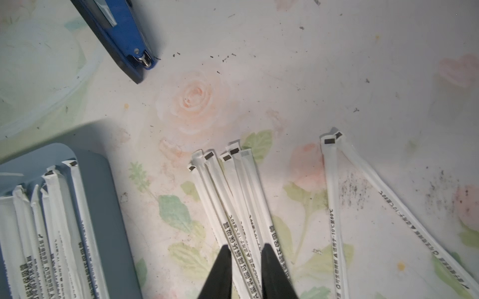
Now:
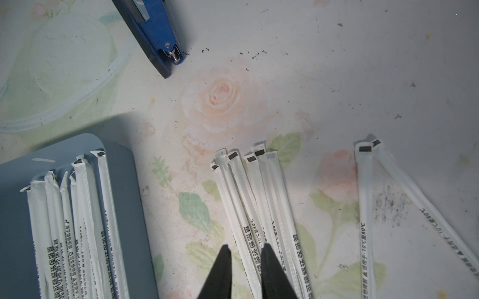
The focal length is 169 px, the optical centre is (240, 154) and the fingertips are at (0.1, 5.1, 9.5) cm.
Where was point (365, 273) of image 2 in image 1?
[336, 254]
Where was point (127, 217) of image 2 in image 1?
[105, 224]
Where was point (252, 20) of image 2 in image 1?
[220, 25]
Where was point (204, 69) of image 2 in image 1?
[176, 73]
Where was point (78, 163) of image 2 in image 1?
[49, 175]
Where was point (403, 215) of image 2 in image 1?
[366, 199]
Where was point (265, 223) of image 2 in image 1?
[243, 218]
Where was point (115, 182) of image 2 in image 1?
[90, 191]
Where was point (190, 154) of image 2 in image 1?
[167, 157]
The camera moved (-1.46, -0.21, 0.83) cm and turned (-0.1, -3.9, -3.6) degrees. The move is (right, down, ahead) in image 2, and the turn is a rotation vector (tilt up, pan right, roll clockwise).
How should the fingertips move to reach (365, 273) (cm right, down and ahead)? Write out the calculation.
Match in image 1: (336, 254)
Lens distortion: small
Corrected for the turn = (336, 254) rotated by (0.1, 3.9, 3.6) degrees = (345, 264)
Parallax in x = 345 − 365 = -20 px
Pixels from centre = 345 − 240 = 105 px
Depth = (focal length × move right − pixels from centre × move ahead) ÷ parallax = (169 × (-1.46) − 105 × 0.83) ÷ (-20) = (-246.74 − 87.15) ÷ (-20) = -333.89 ÷ (-20) = 16.7 cm
Right of the camera ≈ 12.4 cm
Down from the camera ≈ 11.0 cm
Offset = (right, down, depth) − fingertips = (12.4, 11.0, 16.7) − (0.1, 5.1, 9.5) = (12.3, 5.9, 7.2) cm
Is that point where the fingertips would close? no
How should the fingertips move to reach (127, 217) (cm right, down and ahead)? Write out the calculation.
Match in image 1: (105, 224)
Lens distortion: small
Corrected for the turn = (105, 224) rotated by (0.1, 3.9, 3.6) degrees = (119, 212)
Parallax in x = 119 − 127 = -8 px, too small to triangulate
Depth by eye ≈ 18.0 cm
Right of the camera ≈ -12.2 cm
Down from the camera ≈ 6.3 cm
Offset = (right, down, depth) − fingertips = (-12.2, 6.3, 18.0) − (0.1, 5.1, 9.5) = (-12.3, 1.2, 8.5) cm
Is that point where the fingertips would close? no
